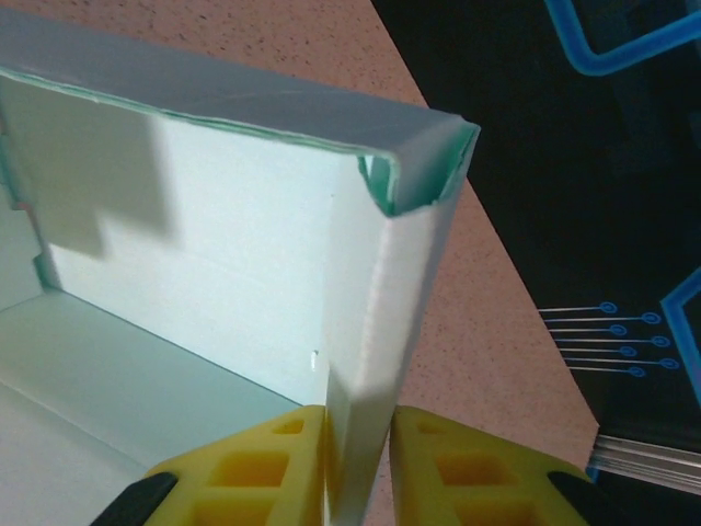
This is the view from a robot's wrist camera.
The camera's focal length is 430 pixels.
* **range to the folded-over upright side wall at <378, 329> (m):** 0.067
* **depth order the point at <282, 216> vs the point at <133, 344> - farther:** point at <133, 344>
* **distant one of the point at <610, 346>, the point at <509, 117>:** point at <610, 346>
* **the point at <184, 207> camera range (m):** 0.148
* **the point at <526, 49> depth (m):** 0.373
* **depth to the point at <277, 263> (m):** 0.143
